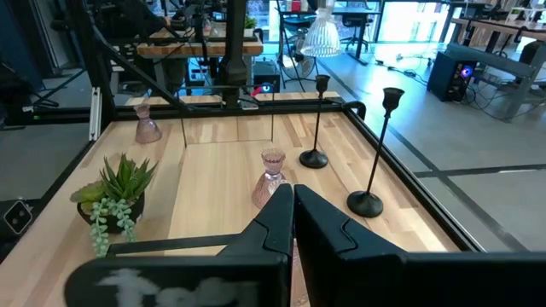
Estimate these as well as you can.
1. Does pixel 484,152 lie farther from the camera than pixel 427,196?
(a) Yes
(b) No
(a) Yes
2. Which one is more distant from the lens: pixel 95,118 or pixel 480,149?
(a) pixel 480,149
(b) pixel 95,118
(a) pixel 480,149
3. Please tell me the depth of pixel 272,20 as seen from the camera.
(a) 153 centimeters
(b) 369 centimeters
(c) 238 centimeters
(b) 369 centimeters
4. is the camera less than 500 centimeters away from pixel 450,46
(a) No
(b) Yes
(b) Yes
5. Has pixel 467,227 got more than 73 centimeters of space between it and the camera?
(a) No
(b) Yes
(b) Yes
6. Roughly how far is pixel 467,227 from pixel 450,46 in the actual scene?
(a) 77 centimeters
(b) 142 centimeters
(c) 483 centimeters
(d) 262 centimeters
(d) 262 centimeters
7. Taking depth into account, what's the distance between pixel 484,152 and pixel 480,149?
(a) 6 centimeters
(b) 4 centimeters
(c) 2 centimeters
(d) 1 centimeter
(b) 4 centimeters
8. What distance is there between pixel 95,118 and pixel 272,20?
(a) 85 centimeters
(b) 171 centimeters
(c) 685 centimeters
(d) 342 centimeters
(d) 342 centimeters
